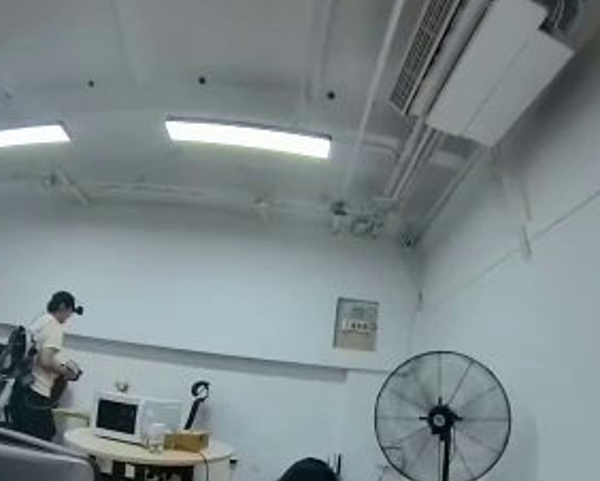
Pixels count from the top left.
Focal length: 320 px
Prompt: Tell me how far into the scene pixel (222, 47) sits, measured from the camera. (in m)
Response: 2.46m

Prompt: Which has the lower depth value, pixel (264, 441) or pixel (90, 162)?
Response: Pixel (264, 441)

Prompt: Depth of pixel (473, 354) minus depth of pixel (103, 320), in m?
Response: -1.22m

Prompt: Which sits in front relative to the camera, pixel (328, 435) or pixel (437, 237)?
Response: Pixel (328, 435)

